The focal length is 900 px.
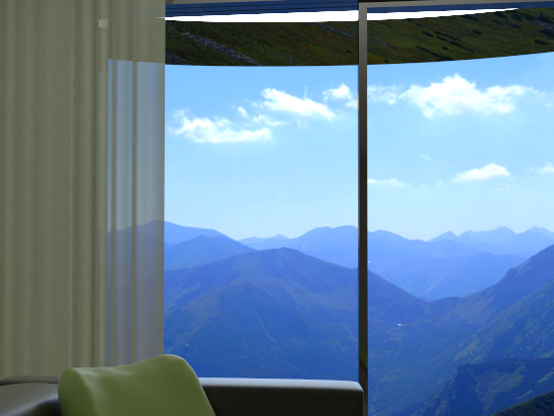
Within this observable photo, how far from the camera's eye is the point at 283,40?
11162 mm

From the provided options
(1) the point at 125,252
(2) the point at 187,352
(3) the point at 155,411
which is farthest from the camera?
(2) the point at 187,352

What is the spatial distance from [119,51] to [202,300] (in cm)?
632

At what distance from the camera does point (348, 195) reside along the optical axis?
1099 centimetres

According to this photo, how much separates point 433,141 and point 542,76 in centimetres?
139

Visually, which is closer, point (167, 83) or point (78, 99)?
point (78, 99)

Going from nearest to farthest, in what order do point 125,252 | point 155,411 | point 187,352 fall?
point 155,411 → point 125,252 → point 187,352

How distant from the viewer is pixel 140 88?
4686 mm

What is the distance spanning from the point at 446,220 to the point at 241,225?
2.43 meters

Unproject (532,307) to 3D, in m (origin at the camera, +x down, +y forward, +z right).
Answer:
(1.14, 10.54, 2.90)

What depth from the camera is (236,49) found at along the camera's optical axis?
1110 cm

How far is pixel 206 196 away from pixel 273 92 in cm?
151

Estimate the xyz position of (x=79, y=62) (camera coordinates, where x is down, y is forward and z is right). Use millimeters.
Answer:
(-776, 4762, -1053)

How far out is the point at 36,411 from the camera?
1973mm

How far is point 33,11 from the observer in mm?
4771

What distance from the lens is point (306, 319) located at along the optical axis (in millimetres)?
10833

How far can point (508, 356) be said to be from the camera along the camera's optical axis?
10560 millimetres

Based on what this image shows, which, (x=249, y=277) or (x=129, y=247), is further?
(x=249, y=277)

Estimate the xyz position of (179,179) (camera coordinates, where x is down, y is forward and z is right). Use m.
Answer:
(-0.34, 10.82, -1.18)

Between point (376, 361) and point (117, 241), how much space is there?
6.69 m

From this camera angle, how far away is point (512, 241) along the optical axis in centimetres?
1068

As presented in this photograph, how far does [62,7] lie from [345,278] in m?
6.71

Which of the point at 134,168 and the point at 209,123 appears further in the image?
the point at 209,123
